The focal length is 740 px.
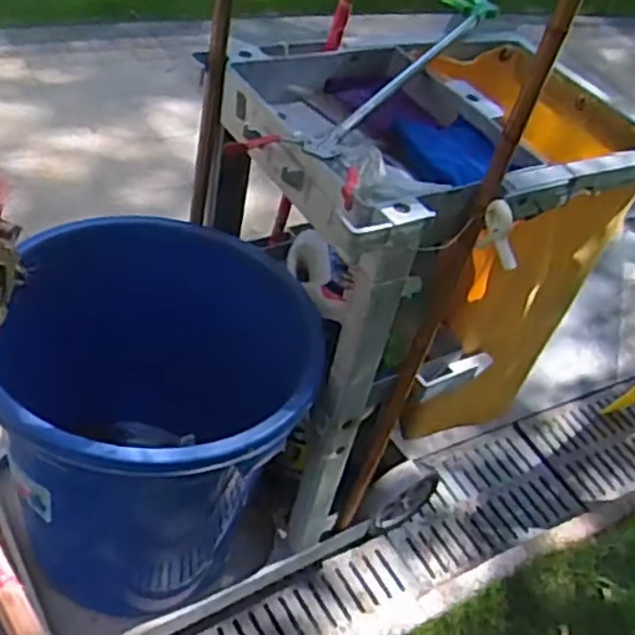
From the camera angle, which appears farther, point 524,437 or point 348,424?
point 524,437

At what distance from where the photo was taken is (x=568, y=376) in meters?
2.04

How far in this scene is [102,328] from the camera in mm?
1265

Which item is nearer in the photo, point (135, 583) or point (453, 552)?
point (135, 583)

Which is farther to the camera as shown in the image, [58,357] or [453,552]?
[453,552]

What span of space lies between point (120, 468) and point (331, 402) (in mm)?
340

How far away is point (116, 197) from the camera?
2.33m

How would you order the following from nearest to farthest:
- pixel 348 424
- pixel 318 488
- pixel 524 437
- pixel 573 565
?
pixel 348 424, pixel 318 488, pixel 573 565, pixel 524 437

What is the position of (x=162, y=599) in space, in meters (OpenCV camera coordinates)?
(-0.276, 0.504, 1.320)

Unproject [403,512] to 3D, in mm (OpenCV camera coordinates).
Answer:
(186, 420, 1600)

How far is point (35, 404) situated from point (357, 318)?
2.058 feet

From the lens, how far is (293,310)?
114.6cm

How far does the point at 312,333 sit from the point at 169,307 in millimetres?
274

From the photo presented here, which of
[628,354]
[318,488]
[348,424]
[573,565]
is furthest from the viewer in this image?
[628,354]

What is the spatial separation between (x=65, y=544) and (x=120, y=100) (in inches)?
76.18

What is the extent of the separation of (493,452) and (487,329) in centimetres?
63.6

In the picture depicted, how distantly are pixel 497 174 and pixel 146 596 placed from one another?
3.076ft

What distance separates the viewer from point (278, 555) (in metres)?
1.44

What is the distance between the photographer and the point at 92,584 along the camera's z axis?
1.29 metres

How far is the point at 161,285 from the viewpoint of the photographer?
1232mm

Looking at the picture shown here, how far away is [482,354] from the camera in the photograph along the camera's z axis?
1.33 meters

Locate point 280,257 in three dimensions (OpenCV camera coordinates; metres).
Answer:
(-0.071, -0.114, 1.414)

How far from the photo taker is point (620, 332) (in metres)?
2.23
